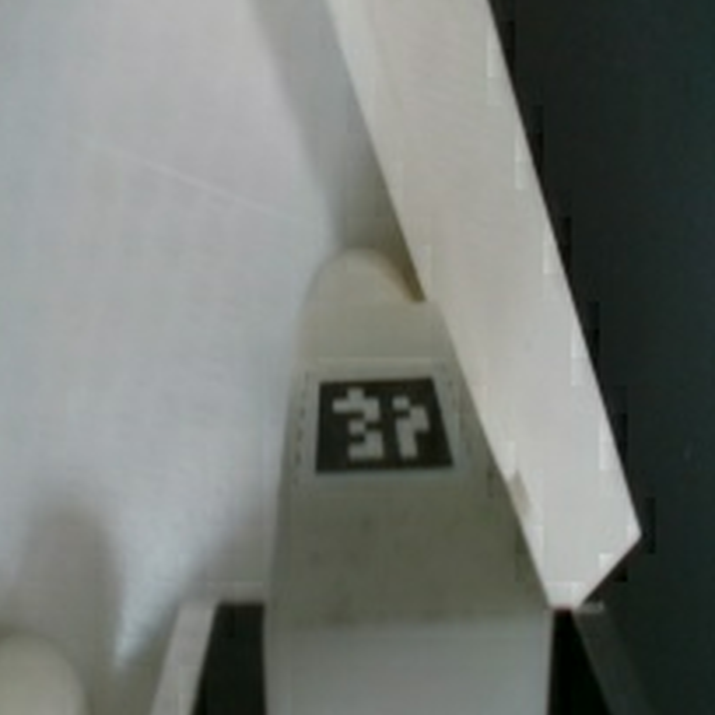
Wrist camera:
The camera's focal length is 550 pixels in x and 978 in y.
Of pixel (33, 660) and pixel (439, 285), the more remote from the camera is pixel (33, 660).
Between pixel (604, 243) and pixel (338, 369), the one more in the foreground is pixel (338, 369).
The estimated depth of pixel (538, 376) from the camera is 12.6 centimeters.
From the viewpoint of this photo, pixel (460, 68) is 11.3 centimeters away.
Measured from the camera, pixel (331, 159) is 14.2 centimeters away.
